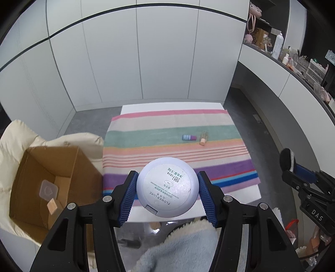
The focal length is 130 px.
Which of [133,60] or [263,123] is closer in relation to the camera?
[133,60]

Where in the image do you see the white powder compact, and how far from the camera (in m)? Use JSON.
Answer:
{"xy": [168, 187], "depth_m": 0.107}

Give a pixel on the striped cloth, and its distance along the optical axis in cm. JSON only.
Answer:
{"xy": [147, 136], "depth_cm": 52.3}

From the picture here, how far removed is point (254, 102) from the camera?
144.1 centimetres

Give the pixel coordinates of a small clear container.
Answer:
(49, 190)

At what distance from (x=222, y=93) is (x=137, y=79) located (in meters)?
0.90

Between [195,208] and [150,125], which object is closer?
[195,208]

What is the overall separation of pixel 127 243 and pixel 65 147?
55.9 cm

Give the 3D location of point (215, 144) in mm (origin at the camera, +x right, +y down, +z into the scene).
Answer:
(200, 11, 507)

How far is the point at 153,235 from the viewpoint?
64.4cm

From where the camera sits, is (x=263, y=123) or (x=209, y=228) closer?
(x=209, y=228)

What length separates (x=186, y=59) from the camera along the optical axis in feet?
3.13

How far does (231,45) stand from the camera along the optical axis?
79.7 cm

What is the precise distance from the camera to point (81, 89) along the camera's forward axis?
1.10 m

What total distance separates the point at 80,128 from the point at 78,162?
115.9cm

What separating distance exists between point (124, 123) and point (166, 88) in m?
0.81

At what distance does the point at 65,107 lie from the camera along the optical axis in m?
1.11

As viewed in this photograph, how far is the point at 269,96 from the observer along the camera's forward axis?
1.14 meters

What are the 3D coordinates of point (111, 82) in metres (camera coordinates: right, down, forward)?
(-0.542, -0.589, 1.095)

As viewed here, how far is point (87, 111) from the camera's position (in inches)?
52.06
